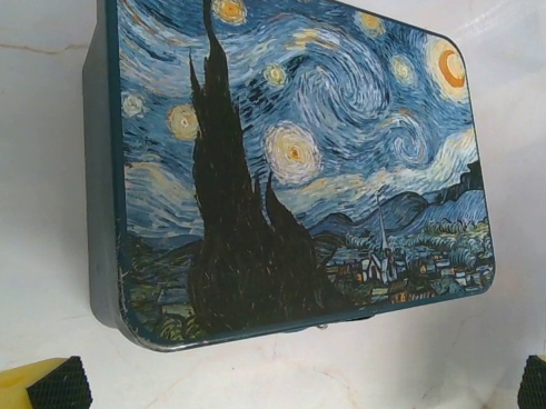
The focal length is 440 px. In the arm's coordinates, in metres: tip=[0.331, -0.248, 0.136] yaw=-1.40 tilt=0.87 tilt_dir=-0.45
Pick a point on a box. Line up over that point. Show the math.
Box: at (294, 161)
Going straight down, the gripper lands at: (146, 348)
Error right in the picture ≈ 0.027 m
Error up in the picture ≈ 0.067 m
Picture right, in the arm's axes = (cos(yaw), sin(yaw)) = (cos(-1.40), sin(-1.40)) = (0.170, -0.985)
Picture up, in the arm's axes = (-sin(yaw), cos(yaw)) = (0.985, 0.170)
Move = error right · picture right + error up · picture up = 0.027 · (0.170, -0.985) + 0.067 · (0.985, 0.170) = (0.071, -0.015) m
Target = tip + move = (0.331, -0.248) + (0.071, -0.015) = (0.402, -0.263) m
Distance to move = √(0.071² + (-0.015)²) = 0.073 m
Lined up already (within 0.02 m)? 0.073 ≥ 0.02, so no
